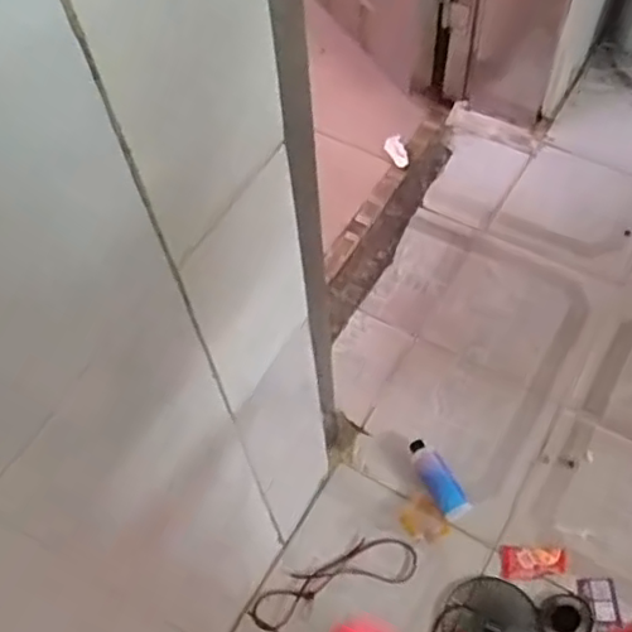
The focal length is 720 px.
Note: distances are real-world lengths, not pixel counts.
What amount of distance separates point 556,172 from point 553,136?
0.082 meters

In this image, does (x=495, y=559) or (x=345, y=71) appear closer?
(x=495, y=559)

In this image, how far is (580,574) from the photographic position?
46.12 inches

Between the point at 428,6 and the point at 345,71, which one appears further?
the point at 345,71

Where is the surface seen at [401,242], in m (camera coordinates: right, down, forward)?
(0.178, -0.152, 1.501)

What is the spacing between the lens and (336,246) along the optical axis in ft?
5.056

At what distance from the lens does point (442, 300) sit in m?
1.478

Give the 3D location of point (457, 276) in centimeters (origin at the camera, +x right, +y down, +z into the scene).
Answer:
(29.0, -8.0, 148.6)

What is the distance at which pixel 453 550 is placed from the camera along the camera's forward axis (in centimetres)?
119.4

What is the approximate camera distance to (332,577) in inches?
46.69

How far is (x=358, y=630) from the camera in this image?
1149 millimetres

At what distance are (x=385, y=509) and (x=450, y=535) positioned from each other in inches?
4.64

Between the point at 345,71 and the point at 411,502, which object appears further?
the point at 345,71

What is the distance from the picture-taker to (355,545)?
1.209 m

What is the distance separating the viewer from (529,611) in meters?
1.154

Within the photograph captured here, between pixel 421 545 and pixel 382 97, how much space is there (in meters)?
1.049

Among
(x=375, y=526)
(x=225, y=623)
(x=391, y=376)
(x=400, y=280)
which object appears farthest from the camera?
(x=400, y=280)

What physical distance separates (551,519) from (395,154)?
0.871m

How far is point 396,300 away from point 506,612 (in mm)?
613

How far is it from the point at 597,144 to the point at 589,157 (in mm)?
35

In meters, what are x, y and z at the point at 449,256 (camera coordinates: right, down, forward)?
(0.276, -0.122, 1.495)

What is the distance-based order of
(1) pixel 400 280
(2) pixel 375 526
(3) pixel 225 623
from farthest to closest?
(1) pixel 400 280 > (2) pixel 375 526 > (3) pixel 225 623

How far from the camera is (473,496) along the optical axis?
4.027 feet
